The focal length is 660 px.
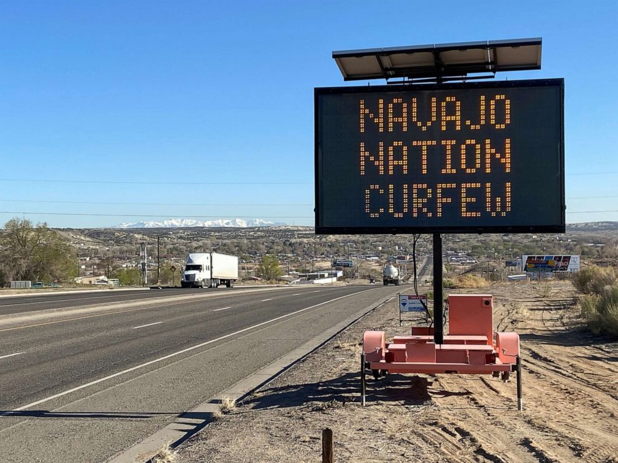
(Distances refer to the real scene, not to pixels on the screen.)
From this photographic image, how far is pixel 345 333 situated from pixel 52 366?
8.67 m

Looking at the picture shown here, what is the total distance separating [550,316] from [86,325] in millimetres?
16150

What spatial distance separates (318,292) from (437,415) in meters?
44.8

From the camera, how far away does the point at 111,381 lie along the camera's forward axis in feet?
39.3

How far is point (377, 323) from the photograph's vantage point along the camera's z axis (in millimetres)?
22578

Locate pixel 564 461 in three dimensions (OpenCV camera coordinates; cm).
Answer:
(235, 212, 611)

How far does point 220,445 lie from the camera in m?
6.99

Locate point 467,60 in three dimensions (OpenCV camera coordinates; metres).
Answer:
(2.37, -2.56, 9.93)

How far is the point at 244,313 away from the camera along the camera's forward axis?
2919 centimetres

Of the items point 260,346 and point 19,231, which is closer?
point 260,346

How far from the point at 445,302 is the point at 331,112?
16587 mm

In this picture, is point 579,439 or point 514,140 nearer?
point 579,439

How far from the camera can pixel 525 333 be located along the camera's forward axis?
17.5 m

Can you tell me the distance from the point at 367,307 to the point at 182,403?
24.4 m

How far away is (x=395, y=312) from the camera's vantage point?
92.7ft

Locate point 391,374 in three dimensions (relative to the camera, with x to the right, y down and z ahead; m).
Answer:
(1.37, 2.39, 11.04)

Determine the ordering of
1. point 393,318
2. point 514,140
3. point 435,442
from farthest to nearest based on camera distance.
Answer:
point 393,318 > point 514,140 > point 435,442

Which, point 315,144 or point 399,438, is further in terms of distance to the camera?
point 315,144

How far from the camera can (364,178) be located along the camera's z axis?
946cm

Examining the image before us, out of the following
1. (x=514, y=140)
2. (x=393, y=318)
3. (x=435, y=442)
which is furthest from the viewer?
(x=393, y=318)

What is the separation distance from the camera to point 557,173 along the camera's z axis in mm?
9008

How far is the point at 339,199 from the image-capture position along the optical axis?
375 inches

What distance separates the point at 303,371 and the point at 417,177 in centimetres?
468
